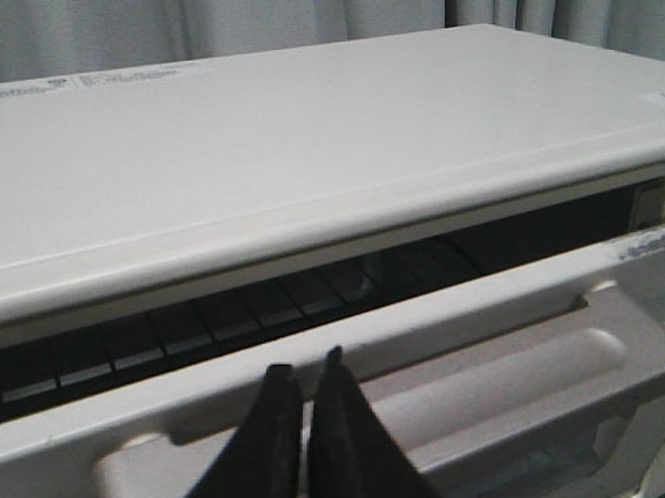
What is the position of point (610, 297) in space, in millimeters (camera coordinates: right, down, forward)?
(82, 14, 203)

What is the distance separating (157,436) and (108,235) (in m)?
0.057

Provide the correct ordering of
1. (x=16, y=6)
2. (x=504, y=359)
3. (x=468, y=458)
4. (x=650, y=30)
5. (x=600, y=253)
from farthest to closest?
(x=650, y=30), (x=16, y=6), (x=600, y=253), (x=504, y=359), (x=468, y=458)

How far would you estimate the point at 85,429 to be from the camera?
131 mm

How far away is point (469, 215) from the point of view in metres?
0.197

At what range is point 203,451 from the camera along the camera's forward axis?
0.455 feet

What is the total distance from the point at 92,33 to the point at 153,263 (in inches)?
13.08

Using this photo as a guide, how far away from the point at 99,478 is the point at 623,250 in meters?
0.156

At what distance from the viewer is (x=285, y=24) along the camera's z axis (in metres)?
0.480

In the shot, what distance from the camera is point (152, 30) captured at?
45.6 cm

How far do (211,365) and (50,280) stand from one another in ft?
0.138

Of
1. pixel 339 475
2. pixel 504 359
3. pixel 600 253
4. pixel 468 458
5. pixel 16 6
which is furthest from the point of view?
pixel 16 6

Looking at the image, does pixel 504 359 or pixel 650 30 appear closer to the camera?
pixel 504 359

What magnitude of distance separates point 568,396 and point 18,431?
0.125 m

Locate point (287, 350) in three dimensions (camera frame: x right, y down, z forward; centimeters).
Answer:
(-1.0, 2.3, 15.3)

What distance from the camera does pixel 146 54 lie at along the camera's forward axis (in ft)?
1.516

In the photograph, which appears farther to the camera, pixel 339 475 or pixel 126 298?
pixel 126 298

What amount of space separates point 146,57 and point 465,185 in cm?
33.8

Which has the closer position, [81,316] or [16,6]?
[81,316]

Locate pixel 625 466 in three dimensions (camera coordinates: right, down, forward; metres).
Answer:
(0.108, 0.081, 0.256)

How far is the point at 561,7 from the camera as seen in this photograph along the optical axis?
64.5 cm

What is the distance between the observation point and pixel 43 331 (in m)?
0.153

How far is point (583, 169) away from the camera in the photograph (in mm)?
212
